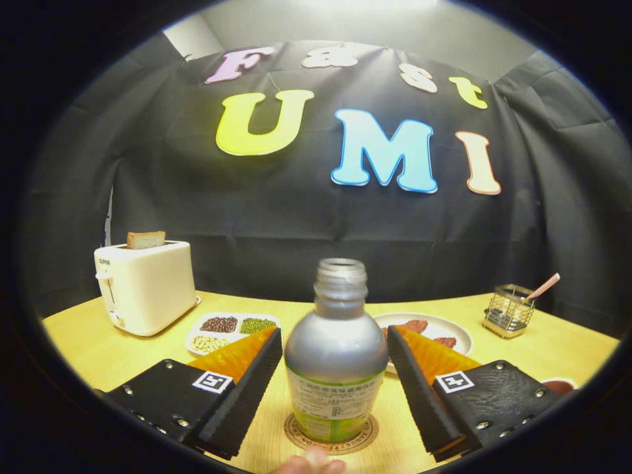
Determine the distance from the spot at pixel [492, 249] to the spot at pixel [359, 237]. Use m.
0.506 m.
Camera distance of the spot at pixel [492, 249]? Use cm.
58.1 cm.
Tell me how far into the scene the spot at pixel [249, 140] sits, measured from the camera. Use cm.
56.2 cm.
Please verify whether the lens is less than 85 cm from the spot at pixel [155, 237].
Yes.
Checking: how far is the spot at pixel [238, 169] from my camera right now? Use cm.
56.6 cm.
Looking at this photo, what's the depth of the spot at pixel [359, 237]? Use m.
0.572 m.
